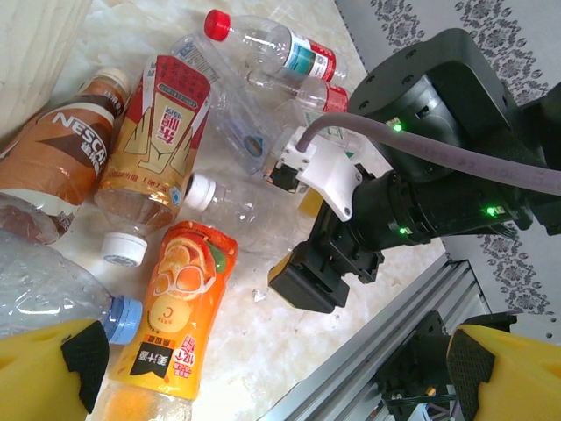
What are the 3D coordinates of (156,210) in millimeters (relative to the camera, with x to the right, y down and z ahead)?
(-90, -3, 262)

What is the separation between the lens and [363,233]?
0.26 meters

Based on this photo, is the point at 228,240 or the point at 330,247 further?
the point at 228,240

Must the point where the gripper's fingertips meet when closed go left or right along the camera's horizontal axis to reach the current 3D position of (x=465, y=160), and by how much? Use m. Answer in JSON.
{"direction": "right", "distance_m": 0.073}

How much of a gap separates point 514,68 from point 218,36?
0.52 m

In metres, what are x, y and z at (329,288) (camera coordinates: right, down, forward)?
(0.042, 0.059, 0.268)

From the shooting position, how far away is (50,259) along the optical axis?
0.700ft

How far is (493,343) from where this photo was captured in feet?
0.26

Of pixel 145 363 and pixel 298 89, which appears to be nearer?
pixel 145 363

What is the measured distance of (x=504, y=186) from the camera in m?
0.18

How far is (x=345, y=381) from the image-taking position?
0.40 metres

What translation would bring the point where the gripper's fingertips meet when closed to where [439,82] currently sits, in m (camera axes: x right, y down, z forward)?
(0.081, -0.099, 0.075)

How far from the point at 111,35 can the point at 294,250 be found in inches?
11.28

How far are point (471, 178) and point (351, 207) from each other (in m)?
0.08

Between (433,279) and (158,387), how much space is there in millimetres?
530

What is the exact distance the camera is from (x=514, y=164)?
0.13 meters

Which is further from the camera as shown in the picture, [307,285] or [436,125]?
[307,285]

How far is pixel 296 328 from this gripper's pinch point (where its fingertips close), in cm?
30.0

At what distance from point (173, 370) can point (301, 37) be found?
424 millimetres

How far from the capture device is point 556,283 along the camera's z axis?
2.044ft

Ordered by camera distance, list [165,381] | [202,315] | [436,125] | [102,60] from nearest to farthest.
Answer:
[436,125] → [165,381] → [202,315] → [102,60]

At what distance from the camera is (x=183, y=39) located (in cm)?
34.6

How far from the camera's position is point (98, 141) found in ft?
0.82

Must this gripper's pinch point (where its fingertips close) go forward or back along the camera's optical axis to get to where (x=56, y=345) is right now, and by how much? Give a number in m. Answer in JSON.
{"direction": "back", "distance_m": 0.019}

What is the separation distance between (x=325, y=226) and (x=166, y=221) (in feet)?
0.41

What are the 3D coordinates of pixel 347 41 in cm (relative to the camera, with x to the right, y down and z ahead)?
(14.7, -34.6, 69.1)

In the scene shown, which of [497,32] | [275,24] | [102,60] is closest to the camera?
[102,60]
